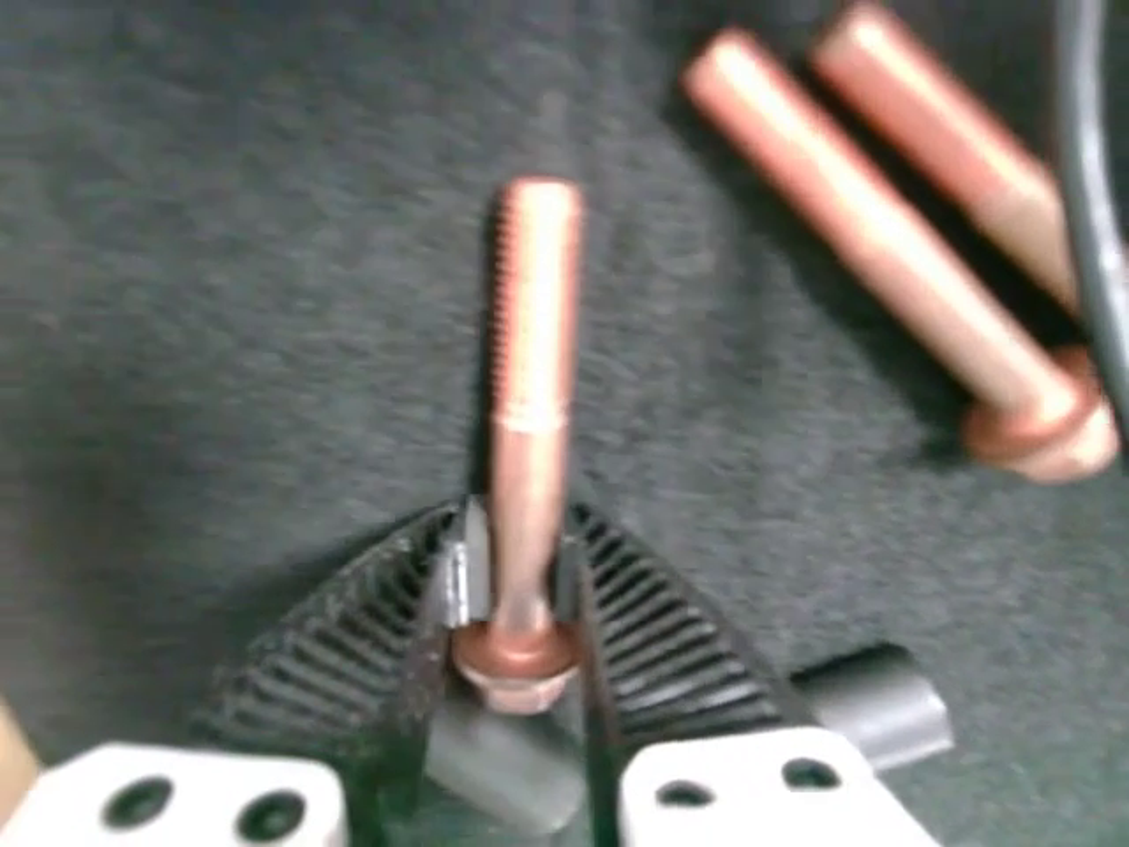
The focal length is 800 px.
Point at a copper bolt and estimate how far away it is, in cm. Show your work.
Pixel: (1041, 422)
Edges: (686, 74), (1093, 472)
Apparent span = √((1093 − 686)² + (472 − 74)²) = 569 px
Physical span ≈ 8.3 cm
Distance from the camera = focal length × physical span / apparent span = 800 × 8.3 / 569 = 11.7 cm
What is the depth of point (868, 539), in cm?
13.3
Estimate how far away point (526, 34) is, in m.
0.102
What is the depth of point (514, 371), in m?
0.113
